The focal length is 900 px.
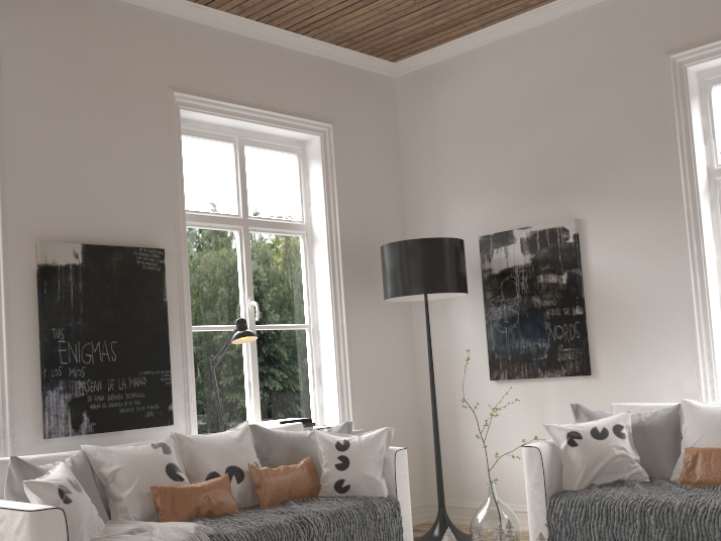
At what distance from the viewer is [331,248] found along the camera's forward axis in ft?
18.4

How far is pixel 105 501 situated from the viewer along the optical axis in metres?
3.76

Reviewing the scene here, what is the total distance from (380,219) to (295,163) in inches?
26.7

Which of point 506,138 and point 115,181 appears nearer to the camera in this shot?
point 115,181

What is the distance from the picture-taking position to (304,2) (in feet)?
16.6

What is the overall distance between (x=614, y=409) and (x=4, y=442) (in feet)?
9.46

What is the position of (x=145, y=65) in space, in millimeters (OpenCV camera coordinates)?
(-1129, -1080, 4750)

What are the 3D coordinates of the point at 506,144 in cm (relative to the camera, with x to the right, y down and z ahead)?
(90, -78, 557)

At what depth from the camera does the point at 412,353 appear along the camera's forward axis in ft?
19.7

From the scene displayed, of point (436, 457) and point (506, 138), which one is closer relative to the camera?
point (436, 457)

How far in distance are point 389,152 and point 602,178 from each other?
156 cm

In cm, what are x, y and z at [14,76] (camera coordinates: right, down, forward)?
(-161, -91, 421)

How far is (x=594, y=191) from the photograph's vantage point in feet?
16.8

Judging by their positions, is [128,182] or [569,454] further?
[128,182]

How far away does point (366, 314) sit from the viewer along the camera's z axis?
18.8ft

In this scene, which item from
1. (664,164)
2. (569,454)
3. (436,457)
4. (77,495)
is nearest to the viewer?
(77,495)

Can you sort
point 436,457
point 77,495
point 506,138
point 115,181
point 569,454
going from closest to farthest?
point 77,495 < point 569,454 < point 115,181 < point 436,457 < point 506,138

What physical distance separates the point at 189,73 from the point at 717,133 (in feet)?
9.47

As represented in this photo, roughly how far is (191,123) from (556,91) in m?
2.15

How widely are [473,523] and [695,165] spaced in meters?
2.24

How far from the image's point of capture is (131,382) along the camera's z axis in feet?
14.4

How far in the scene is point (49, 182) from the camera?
14.0 ft

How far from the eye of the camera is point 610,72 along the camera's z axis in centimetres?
509
